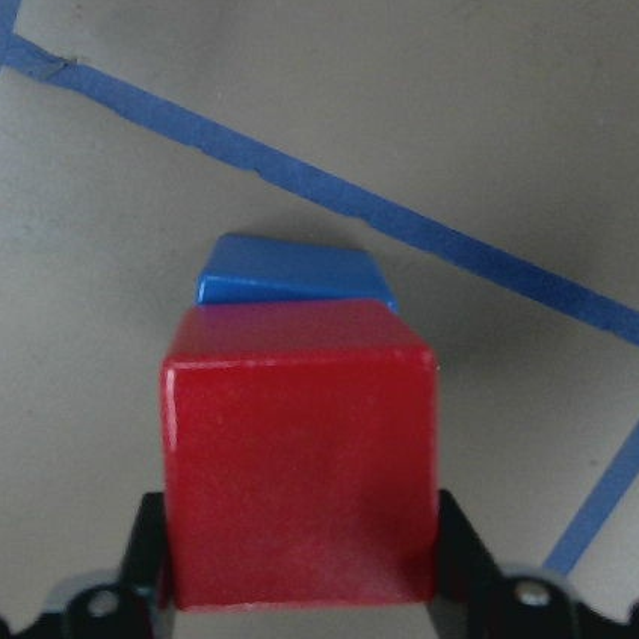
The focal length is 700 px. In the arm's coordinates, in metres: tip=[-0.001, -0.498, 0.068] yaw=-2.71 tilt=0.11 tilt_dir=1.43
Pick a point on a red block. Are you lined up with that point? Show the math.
Red block: pixel (298, 404)
Going straight down, the gripper lands at: (294, 529)
Error right in the picture ≈ 0.000 m
Error up in the picture ≈ 0.041 m
Picture right, in the arm's axes = (cos(yaw), sin(yaw)) = (cos(-2.71), sin(-2.71)) = (-0.908, -0.418)
Picture up, in the arm's axes = (-sin(yaw), cos(yaw)) = (0.418, -0.908)
Move = error right × picture right + error up × picture up = 0.000 × (-0.908, -0.418) + 0.041 × (0.418, -0.908) = (0.017, -0.037) m
Goal = tip + move = (-0.001, -0.498) + (0.017, -0.037) = (0.016, -0.535) m
Length of the move = √(0.017² + (-0.037)²) = 0.041 m
Lined up (within 0.02 m)? 0.041 ≥ 0.02, so no
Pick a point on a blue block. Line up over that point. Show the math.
Blue block: pixel (248, 268)
Going straight down, the gripper lands at: (294, 529)
Error right in the picture ≈ -0.011 m
Error up in the picture ≈ 0.055 m
Picture right, in the arm's axes = (cos(yaw), sin(yaw)) = (cos(-2.71), sin(-2.71)) = (-0.908, -0.418)
Picture up, in the arm's axes = (-sin(yaw), cos(yaw)) = (0.418, -0.908)
Move = error right × picture right + error up × picture up = -0.011 × (-0.908, -0.418) + 0.055 × (0.418, -0.908) = (0.033, -0.045) m
Goal = tip + move = (-0.001, -0.498) + (0.033, -0.045) = (0.032, -0.543) m
Length of the move = √(0.033² + (-0.045)²) = 0.056 m
Lined up before the move (within 0.02 m)? 0.056 ≥ 0.02, so no
